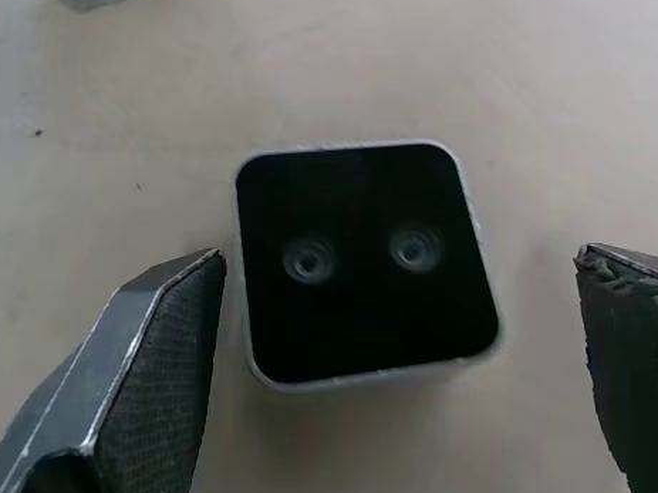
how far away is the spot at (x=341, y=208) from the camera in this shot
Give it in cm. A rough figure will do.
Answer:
I'd estimate 10 cm.
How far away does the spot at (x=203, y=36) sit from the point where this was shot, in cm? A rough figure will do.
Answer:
The spot at (x=203, y=36) sits about 14 cm away.
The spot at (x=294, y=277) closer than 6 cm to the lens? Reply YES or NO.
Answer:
NO
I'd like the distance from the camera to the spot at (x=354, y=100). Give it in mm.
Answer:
Looks like 133 mm.
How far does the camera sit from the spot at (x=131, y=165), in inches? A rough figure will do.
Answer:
About 5 in from the camera.
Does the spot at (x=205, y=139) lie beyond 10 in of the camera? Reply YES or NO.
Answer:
NO
